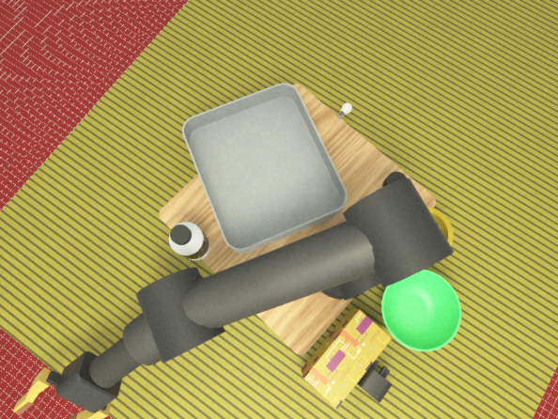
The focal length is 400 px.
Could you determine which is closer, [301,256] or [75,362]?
[301,256]

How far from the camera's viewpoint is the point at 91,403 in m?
0.538

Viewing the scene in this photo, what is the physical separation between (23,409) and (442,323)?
2.079 feet

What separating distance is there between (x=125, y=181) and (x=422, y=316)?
58.4 centimetres

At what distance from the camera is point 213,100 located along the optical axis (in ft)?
2.571

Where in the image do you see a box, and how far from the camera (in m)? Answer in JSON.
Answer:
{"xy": [345, 356], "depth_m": 0.588}

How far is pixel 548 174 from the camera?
2.433ft

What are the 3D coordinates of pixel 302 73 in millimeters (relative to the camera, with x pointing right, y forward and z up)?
(46, 796, 273)

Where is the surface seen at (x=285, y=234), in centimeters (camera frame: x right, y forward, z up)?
(1.1, 68.5, -4.3)

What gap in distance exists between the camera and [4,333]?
1.561 metres

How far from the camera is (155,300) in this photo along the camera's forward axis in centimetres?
48.4

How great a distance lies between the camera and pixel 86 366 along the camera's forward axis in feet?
1.756

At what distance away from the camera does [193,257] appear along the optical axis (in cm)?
67.6

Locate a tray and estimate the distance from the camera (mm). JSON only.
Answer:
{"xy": [264, 167], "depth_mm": 745}

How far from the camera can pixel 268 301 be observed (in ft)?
1.501

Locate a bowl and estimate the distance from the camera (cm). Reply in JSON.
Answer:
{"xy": [422, 311], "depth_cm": 68.0}

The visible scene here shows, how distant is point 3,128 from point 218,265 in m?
1.604

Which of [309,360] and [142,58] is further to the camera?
[142,58]

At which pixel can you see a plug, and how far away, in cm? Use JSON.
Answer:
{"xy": [376, 381], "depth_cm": 61.9}

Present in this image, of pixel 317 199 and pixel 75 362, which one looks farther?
pixel 317 199

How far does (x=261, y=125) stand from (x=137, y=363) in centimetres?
46.2
